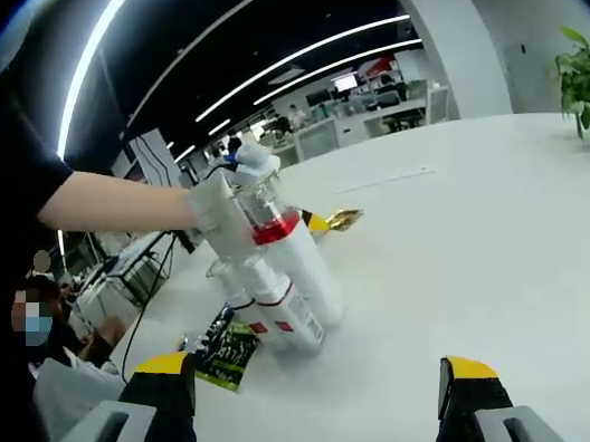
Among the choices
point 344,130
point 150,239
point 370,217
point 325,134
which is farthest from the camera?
point 344,130

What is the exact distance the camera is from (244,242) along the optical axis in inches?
8.16

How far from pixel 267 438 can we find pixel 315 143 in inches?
76.81

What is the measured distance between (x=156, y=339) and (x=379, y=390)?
419 millimetres

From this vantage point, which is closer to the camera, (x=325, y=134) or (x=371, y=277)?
(x=371, y=277)

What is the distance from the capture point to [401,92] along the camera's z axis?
10.920ft

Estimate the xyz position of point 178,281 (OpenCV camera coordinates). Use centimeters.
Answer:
(-32.2, 15.7, 57.3)

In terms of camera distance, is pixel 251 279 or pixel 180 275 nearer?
pixel 251 279

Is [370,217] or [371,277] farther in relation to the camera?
[370,217]

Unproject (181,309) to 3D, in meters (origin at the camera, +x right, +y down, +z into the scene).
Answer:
(-0.238, 0.176, 0.422)

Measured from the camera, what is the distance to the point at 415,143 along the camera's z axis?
693 millimetres

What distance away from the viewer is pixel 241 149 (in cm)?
35.4

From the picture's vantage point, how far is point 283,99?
5273 millimetres

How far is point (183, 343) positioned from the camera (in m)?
0.32

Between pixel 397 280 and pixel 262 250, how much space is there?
16.0 cm

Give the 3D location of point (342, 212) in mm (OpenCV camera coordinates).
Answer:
(95, -18, 467)

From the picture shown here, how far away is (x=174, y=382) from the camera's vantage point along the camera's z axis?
6.9 centimetres

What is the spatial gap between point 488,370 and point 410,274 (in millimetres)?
194

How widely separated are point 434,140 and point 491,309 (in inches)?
26.45

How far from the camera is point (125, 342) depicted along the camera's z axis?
42.1 centimetres

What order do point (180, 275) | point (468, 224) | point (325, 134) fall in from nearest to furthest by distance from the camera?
point (468, 224)
point (180, 275)
point (325, 134)

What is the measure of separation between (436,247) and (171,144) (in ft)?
18.91

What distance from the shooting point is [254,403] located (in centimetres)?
17.9
